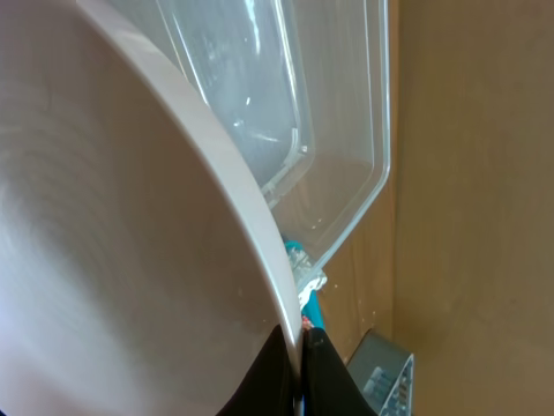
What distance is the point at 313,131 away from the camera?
1.359 ft

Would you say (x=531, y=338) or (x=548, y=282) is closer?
(x=548, y=282)

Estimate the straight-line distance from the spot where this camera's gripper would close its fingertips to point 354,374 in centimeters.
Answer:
76.2

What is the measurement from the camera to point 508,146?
0.527m

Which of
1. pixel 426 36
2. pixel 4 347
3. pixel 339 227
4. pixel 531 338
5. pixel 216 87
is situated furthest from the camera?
pixel 531 338

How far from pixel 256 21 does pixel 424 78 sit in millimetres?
335

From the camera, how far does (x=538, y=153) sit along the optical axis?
50.5 cm

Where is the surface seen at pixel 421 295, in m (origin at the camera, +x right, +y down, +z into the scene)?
(0.332, 0.200, 0.838)

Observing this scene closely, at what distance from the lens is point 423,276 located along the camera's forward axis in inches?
31.51

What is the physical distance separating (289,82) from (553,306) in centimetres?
62.0

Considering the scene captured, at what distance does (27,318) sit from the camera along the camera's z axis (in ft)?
0.468

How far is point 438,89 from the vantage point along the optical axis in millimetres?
548

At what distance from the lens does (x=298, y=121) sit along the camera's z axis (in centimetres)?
40.5

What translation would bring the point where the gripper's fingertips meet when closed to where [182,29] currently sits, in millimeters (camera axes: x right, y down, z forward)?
(-72, -161, 176)

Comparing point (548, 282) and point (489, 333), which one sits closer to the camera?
point (548, 282)

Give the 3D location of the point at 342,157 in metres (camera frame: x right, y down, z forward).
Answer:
(0.071, -0.054, 0.403)

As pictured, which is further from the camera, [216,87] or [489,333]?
[489,333]

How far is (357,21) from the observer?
0.296 m

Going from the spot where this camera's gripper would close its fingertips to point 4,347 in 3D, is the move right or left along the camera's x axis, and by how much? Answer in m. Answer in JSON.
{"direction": "left", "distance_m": 0.107}

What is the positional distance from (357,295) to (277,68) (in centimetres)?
49.3

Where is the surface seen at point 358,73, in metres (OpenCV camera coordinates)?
(0.071, -0.118, 0.324)

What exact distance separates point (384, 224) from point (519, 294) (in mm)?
276

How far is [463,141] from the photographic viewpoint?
56.8cm

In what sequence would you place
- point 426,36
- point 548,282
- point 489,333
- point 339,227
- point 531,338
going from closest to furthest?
1. point 339,227
2. point 426,36
3. point 548,282
4. point 531,338
5. point 489,333

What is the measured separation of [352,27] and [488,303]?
650mm

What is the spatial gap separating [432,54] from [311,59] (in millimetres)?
266

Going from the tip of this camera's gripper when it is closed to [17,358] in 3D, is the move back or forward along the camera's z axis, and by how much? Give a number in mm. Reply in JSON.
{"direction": "forward", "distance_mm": 53}
